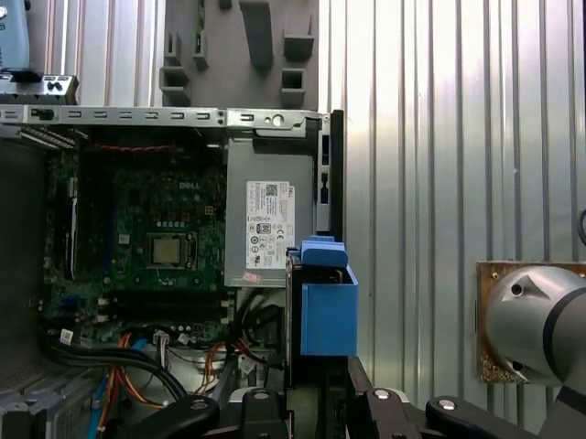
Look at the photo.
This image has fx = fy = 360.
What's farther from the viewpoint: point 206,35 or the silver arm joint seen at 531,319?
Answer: Point 206,35.
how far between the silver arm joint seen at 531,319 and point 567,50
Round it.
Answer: 38 cm.
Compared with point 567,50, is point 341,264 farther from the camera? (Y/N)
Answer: N.
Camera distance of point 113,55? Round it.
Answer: 48 cm.
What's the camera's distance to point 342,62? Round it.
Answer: 49 cm.
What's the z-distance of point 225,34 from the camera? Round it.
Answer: 48 cm.
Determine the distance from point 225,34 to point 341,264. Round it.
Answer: 46 cm.
